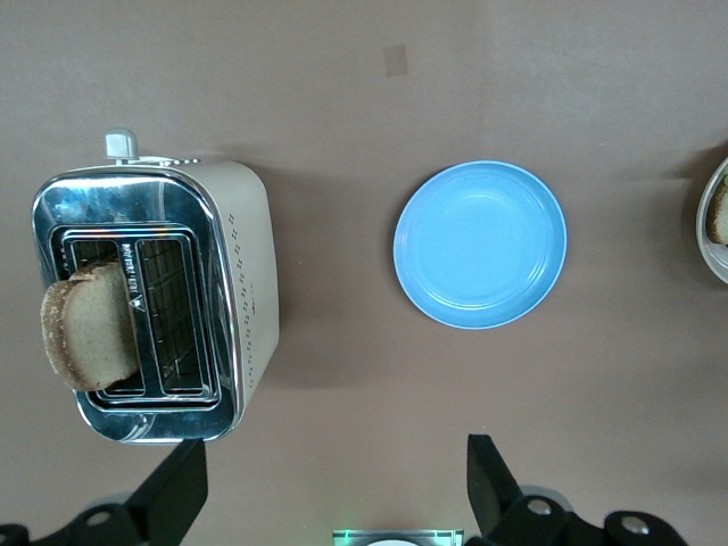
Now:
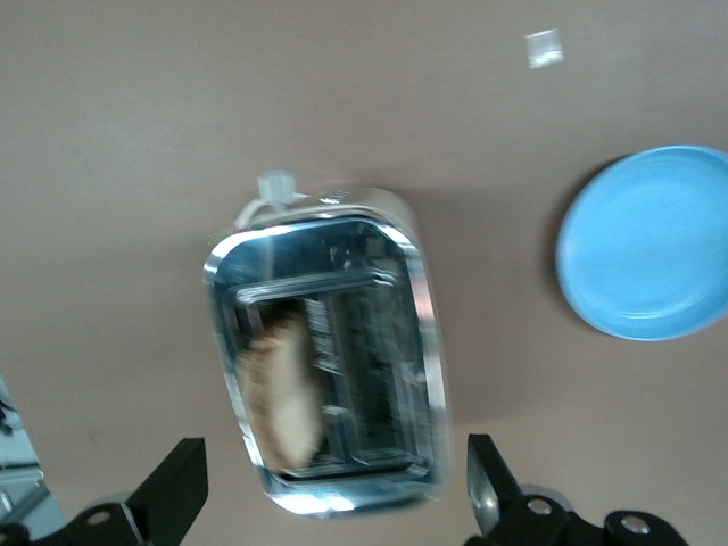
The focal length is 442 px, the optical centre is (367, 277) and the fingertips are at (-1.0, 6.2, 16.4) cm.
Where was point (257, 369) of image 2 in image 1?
[62, 296]
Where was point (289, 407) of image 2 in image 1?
[95, 335]
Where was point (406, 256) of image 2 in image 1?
[208, 217]
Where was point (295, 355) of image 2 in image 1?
[107, 290]
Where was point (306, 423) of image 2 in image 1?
[115, 353]
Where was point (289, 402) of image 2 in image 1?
[96, 330]
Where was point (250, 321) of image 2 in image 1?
[70, 256]
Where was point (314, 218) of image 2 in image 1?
[128, 173]
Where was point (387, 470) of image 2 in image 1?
[190, 405]
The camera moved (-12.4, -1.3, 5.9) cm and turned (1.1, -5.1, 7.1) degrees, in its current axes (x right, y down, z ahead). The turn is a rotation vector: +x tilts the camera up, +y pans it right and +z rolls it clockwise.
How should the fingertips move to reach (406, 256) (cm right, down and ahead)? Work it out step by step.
In image 1: (208, 217)
Lens distortion: small
Corrected for the turn = (208, 217) rotated by (-1.1, 5.1, -7.1) degrees = (246, 244)
Shift in x = 246 - 406 = -160 px
Pixels from centre = 246 - 367 = -121 px
Depth = (focal length * move right - pixels from centre * move ahead) / shift = (442 * (-12.4) - (-121) * 5.9) / (-160) = (-5480.8 - (-713.9)) / (-160) = -4766.9 / (-160) = 29.8 cm
Right of the camera = (x - centre x) * depth / focal length = (406 - 367) * 29.8 / 442 = 2.6 cm
Down from the camera = (y - centre y) * depth / focal length = (256 - 277) * 29.8 / 442 = -1.4 cm
Offset = (right, down, depth) - fingertips = (2.6, -1.4, 29.8) - (-1.0, 6.2, 16.4) = (3.6, -7.6, 13.4) cm
Between the fingers? no
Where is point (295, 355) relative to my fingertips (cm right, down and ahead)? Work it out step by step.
In image 1: (107, 290)
Lens distortion: small
Corrected for the turn = (107, 290) rotated by (-1.1, 5.1, -7.1) degrees = (161, 326)
Shift in x = 161 - 295 = -134 px
Pixels from centre = 161 - 367 = -206 px
Depth = (focal length * move right - pixels from centre * move ahead) / shift = (442 * (-12.4) - (-206) * 5.9) / (-134) = (-5480.8 - (-1215.4)) / (-134) = -4265.4 / (-134) = 31.8 cm
Right of the camera = (x - centre x) * depth / focal length = (295 - 367) * 31.8 / 442 = -5.2 cm
Down from the camera = (y - centre y) * depth / focal length = (355 - 277) * 31.8 / 442 = 5.6 cm
Offset = (right, down, depth) - fingertips = (-5.2, 5.6, 31.8) - (-1.0, 6.2, 16.4) = (-4.2, -0.6, 15.4) cm
Between the fingers? no
